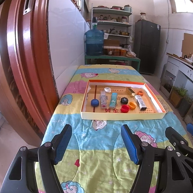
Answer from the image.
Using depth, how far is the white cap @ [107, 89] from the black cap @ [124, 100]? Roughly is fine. about 10 cm
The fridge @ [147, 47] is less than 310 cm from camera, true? yep
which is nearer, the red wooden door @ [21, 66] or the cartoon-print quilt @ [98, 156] the cartoon-print quilt
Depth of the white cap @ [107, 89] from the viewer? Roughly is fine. about 40 cm
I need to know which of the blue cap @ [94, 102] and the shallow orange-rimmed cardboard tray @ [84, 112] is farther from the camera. the blue cap
